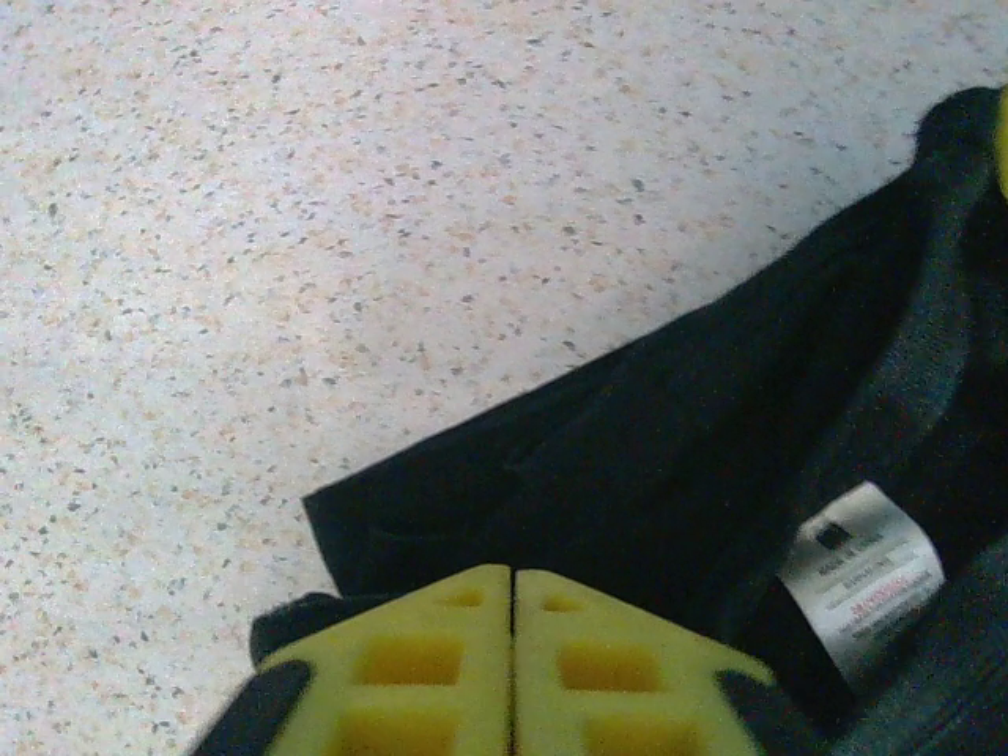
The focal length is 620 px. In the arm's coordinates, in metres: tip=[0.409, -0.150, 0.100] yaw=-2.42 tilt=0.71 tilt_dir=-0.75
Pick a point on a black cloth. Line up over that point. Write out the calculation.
Black cloth: pixel (678, 457)
Going straight down, the gripper lands at: (539, 566)
Offset right in the image ≈ 0.036 m
Offset up in the image ≈ 0.028 m
Image right, in the arm's axes = (cos(yaw), sin(yaw)) = (cos(-2.42), sin(-2.42)) = (-0.751, -0.661)
Image up, in the arm's axes = (-sin(yaw), cos(yaw)) = (0.661, -0.751)
Move = offset right * image right + offset up * image up = 0.036 * (-0.751, -0.661) + 0.028 * (0.661, -0.751) = (-0.009, -0.045) m
Target = tip + move = (0.409, -0.150) + (-0.009, -0.045) = (0.400, -0.195) m
Length of the move = sqrt((-0.009)^2 + (-0.045)^2) = 0.046 m
Lined up before moving (within 0.02 m)? 0.046 >= 0.02, so no
